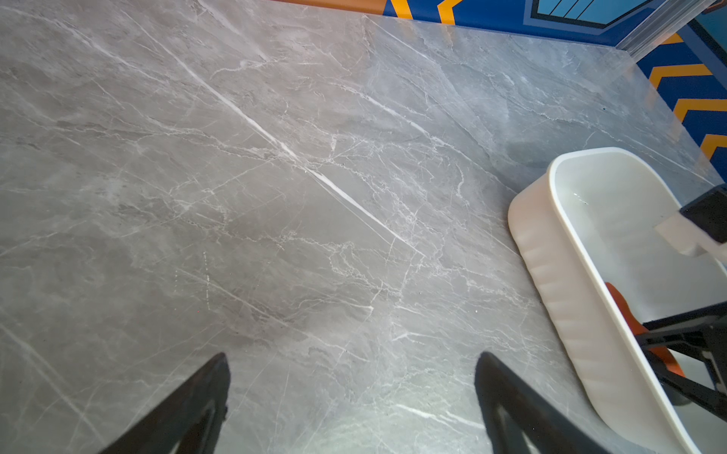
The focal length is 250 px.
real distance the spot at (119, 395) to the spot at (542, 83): 58.9 cm
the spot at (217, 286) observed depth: 18.7 cm
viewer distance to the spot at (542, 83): 40.3 cm
